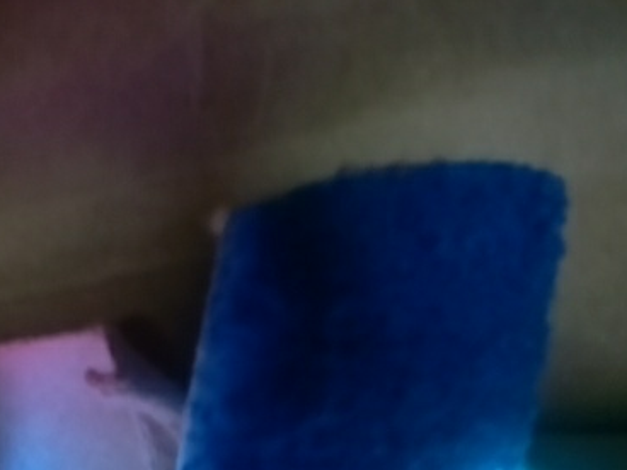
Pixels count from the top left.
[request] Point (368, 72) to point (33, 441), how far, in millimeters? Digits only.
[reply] 56
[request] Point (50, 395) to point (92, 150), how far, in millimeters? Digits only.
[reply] 29
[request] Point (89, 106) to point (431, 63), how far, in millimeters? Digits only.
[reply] 35
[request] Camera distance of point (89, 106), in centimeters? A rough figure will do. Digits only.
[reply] 6
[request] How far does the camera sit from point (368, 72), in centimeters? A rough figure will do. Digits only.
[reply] 6
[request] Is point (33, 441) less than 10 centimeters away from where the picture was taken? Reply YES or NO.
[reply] YES
